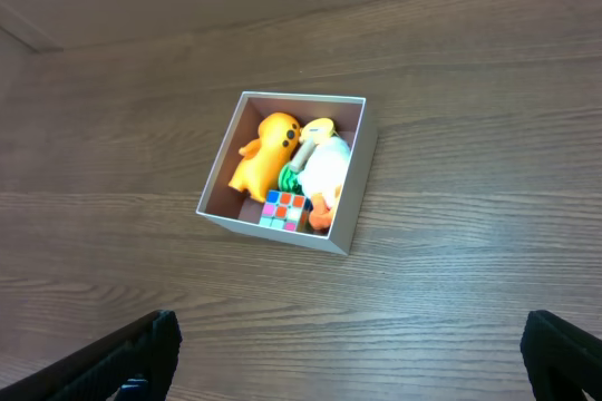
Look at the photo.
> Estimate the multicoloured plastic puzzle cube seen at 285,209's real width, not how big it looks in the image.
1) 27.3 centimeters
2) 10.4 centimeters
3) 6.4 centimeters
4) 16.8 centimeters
3
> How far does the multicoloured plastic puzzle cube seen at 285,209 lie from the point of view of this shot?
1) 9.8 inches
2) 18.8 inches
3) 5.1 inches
2
